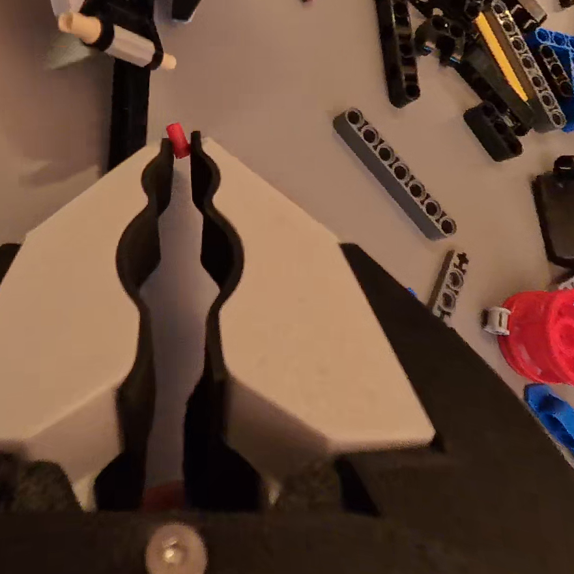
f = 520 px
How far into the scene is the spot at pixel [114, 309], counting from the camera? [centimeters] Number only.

7.9

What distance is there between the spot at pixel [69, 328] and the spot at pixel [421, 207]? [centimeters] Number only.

13.8

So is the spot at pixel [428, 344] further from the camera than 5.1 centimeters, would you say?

Yes

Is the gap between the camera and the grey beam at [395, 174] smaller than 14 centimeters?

No

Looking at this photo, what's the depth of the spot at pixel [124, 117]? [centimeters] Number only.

14.3

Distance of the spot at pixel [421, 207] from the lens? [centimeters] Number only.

18.6

